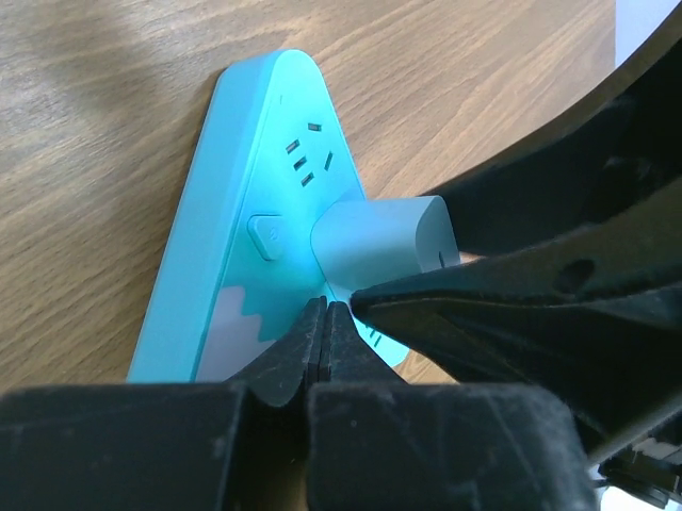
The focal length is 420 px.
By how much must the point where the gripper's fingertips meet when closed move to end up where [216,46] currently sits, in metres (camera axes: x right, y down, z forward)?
(-0.041, -0.095, 0.002)

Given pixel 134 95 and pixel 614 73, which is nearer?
pixel 614 73

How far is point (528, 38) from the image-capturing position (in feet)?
1.023

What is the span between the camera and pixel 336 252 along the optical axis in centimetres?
14.4

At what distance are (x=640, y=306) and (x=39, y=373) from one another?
16.3cm

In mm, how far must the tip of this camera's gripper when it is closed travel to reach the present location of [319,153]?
55

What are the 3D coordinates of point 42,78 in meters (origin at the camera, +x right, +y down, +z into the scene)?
(-0.087, -0.053, 0.119)

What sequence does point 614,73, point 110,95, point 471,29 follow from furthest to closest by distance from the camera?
point 471,29 > point 110,95 > point 614,73

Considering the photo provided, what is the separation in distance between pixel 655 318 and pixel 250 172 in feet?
0.353

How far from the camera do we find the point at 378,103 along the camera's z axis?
21.5cm

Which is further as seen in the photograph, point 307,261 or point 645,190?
point 307,261

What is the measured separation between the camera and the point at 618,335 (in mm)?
91

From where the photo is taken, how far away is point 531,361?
0.107 m

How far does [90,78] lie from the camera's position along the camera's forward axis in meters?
0.126

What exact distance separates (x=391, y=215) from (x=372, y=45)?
0.381ft

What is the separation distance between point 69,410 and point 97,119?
0.125m

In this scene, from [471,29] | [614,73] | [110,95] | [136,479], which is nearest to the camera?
[136,479]

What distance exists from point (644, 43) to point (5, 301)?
18.6 centimetres

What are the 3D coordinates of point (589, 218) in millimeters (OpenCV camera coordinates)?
(72, -13, 122)

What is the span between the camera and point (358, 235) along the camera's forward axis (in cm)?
13.8

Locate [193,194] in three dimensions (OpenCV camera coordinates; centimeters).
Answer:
(-4.9, -2.2, 13.4)

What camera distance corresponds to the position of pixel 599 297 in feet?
0.263

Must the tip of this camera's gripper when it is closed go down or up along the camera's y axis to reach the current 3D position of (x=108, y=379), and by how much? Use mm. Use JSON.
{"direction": "down", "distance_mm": 25}

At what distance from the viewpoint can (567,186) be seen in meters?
0.118

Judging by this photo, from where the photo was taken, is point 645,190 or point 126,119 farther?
point 126,119

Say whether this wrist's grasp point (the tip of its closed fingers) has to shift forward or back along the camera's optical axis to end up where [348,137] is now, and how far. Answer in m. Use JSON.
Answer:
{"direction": "forward", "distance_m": 0.055}

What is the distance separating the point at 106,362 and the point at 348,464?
14.2cm
